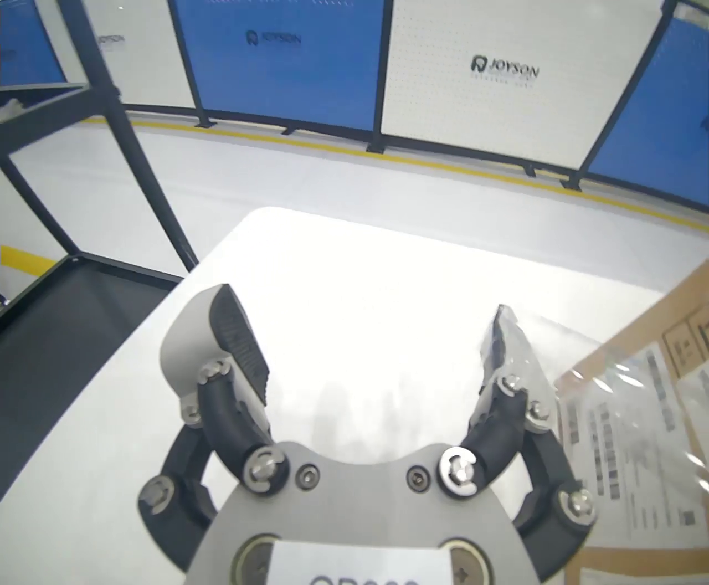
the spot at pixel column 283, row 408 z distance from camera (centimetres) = 20.0
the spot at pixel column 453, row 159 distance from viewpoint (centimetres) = 199.9
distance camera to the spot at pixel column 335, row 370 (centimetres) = 22.2
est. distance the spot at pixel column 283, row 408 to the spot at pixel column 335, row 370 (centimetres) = 4.9
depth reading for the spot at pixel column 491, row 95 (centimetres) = 162.0
